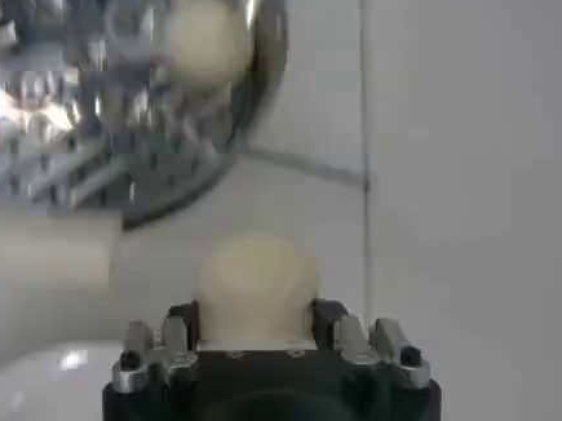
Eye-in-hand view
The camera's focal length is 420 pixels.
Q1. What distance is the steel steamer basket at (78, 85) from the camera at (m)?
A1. That's 0.316 meters.

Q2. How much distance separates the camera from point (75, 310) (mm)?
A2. Approximately 412 millimeters.

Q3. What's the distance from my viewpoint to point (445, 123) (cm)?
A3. About 62.7 centimeters from the camera.

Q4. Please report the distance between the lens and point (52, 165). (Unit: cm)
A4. About 29.7 centimeters from the camera.

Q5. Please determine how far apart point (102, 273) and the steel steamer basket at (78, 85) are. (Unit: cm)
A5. Roughly 15.8 centimeters.

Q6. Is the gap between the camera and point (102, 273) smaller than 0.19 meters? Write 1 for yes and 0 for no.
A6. 0

